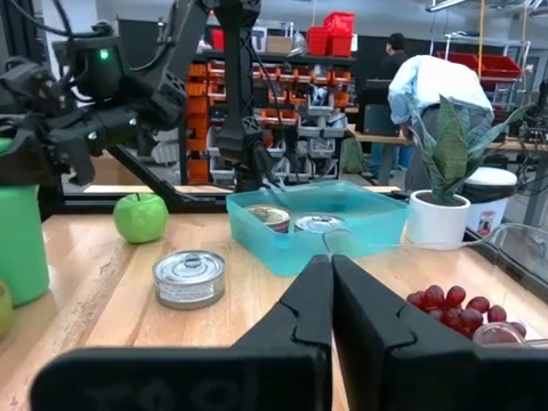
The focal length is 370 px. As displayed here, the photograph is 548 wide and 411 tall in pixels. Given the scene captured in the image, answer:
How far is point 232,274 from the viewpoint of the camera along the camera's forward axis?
0.504m

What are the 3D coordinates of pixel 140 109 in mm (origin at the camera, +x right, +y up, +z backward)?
(-175, 127, -496)

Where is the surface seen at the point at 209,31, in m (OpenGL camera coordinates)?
(-0.403, 1.095, -2.340)

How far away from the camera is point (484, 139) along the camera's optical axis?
0.537 meters

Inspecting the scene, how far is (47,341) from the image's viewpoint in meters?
0.371

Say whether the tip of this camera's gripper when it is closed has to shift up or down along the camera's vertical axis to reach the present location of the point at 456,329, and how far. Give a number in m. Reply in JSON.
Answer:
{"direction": "down", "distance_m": 0.099}

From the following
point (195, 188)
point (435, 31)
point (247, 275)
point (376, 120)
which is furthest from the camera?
point (435, 31)

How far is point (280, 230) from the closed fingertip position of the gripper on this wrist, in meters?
0.468

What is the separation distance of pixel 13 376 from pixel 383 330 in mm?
383

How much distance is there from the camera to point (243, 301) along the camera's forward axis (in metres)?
0.443

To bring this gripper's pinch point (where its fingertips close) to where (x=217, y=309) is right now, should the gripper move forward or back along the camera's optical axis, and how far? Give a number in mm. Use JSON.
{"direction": "forward", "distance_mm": 319}

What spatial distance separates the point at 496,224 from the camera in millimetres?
2191

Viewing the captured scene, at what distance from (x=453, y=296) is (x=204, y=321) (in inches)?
10.29

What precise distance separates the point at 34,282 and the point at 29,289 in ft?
0.033

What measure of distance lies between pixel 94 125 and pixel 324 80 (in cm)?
192.1

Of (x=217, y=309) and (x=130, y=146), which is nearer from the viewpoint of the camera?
(x=217, y=309)

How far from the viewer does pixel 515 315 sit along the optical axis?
1.378ft

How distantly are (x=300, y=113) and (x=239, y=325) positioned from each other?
1.965 m

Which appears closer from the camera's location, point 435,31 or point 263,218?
point 263,218

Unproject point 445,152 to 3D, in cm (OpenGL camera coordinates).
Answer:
(25.6, 7.9, -53.7)

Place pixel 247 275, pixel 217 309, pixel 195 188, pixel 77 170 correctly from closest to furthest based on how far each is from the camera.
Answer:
pixel 77 170 < pixel 217 309 < pixel 247 275 < pixel 195 188

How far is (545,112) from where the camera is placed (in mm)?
2635

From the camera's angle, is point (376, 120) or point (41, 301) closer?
point (41, 301)

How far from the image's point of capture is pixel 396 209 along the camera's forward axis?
0.564 m

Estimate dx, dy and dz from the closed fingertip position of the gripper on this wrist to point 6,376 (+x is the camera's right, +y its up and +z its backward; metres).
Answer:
(-0.247, -0.129, -0.220)

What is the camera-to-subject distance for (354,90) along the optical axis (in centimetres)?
226.7

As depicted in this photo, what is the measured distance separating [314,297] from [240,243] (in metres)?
0.522
